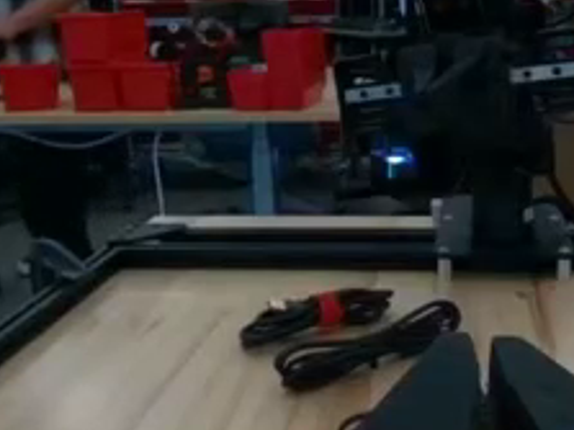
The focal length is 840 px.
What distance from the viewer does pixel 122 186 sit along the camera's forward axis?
4.030 m

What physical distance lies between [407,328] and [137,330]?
205mm

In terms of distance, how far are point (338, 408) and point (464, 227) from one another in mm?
303

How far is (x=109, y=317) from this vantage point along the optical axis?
0.687 m

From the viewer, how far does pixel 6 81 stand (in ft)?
8.730

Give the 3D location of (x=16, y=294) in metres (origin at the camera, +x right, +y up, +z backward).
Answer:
(-1.020, -0.311, -3.398)

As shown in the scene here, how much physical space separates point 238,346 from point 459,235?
25.6 centimetres

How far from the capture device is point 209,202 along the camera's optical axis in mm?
3632

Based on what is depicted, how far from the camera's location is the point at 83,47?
2592mm

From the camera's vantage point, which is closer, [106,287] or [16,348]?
[16,348]

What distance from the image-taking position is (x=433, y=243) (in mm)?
819

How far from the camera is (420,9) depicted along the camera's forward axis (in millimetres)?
604

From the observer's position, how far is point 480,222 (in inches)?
29.56

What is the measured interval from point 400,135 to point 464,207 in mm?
146

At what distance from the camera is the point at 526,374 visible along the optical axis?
3.52 inches

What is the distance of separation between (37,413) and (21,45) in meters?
2.626

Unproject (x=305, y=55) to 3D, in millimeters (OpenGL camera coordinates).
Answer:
(66, 493, -2621)

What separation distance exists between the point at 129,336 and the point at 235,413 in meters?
0.156

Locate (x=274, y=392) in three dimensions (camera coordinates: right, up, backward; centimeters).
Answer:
(-0.6, -11.3, -53.4)

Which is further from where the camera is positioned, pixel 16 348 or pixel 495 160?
pixel 495 160
